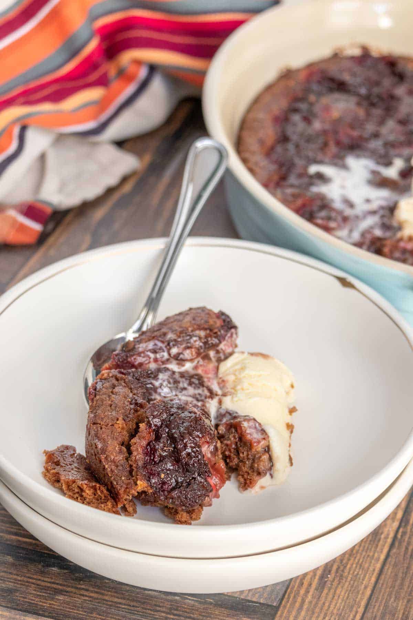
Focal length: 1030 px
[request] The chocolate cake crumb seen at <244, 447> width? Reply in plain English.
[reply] The breadth of the chocolate cake crumb seen at <244, 447> is about 2.1 cm.
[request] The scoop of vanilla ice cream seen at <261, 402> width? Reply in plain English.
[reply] The breadth of the scoop of vanilla ice cream seen at <261, 402> is about 3.2 cm.
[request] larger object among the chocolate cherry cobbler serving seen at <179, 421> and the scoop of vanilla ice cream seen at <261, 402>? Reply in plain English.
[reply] Between the chocolate cherry cobbler serving seen at <179, 421> and the scoop of vanilla ice cream seen at <261, 402>, the one that would be longer end to end is the chocolate cherry cobbler serving.
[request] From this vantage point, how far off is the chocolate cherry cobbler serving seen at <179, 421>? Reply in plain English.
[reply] The chocolate cherry cobbler serving seen at <179, 421> appears at a camera distance of 42.7 cm.
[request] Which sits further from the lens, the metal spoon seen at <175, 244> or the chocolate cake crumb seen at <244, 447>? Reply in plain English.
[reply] For the chocolate cake crumb seen at <244, 447> versus the metal spoon seen at <175, 244>, the deeper object is the metal spoon.
